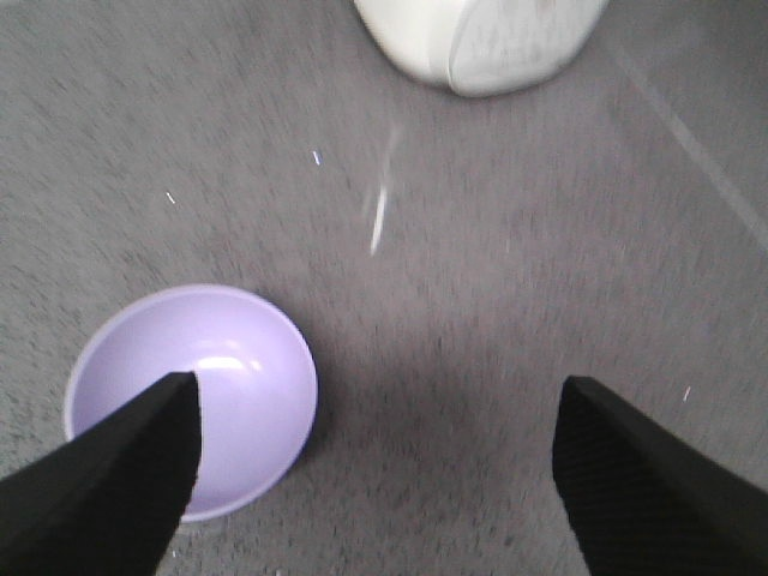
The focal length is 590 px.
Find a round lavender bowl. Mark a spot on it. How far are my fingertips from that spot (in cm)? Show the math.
Where the fingertips would meet: pixel (382, 417), depth: about 12.0 cm
Round lavender bowl: pixel (249, 357), depth: about 39.4 cm
Forward = object depth - fingertip depth = 39.4 - 12.0 = 27.4 cm
Right of the fingertips: about -8.8 cm
Down from the fingertips: about 2.8 cm
Distance = sqrt(forward^2 + right^2 + down^2) = sqrt(27.4^2 + (-8.8)^2 + 2.8^2) = 28.9 cm
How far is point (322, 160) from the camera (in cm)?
53.9
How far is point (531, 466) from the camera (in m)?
0.423
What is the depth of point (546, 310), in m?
0.496
